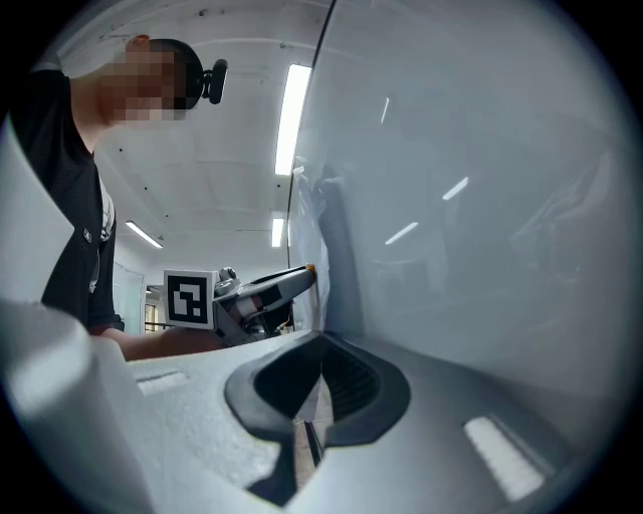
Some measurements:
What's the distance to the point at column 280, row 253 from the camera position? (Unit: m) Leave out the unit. 4.63
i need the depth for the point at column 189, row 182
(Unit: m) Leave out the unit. 2.24
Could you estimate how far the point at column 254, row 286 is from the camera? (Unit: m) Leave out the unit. 0.18
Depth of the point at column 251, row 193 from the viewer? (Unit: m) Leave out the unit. 2.96
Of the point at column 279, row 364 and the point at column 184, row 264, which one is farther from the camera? point at column 184, row 264
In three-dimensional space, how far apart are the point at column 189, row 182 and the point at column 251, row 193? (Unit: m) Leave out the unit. 1.31
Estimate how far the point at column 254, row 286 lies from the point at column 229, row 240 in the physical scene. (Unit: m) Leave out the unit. 4.90
